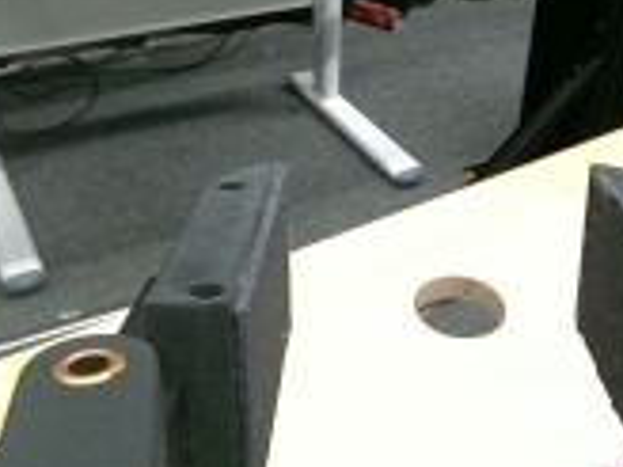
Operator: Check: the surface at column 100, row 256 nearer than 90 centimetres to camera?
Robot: no
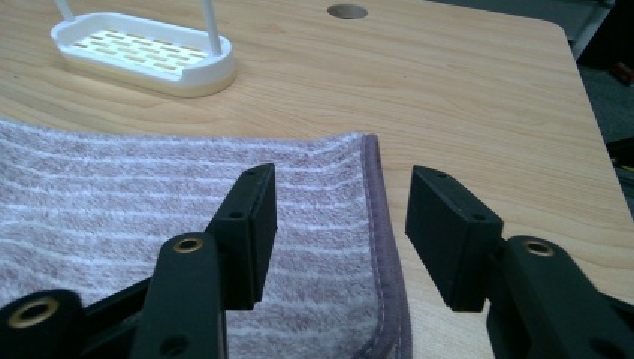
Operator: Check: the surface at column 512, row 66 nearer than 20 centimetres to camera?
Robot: no
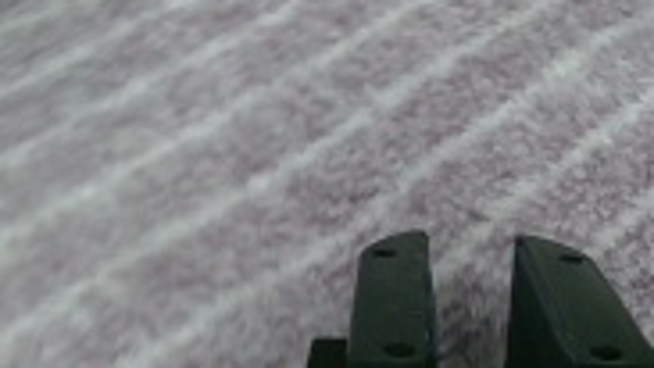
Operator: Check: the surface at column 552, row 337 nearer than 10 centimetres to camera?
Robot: yes
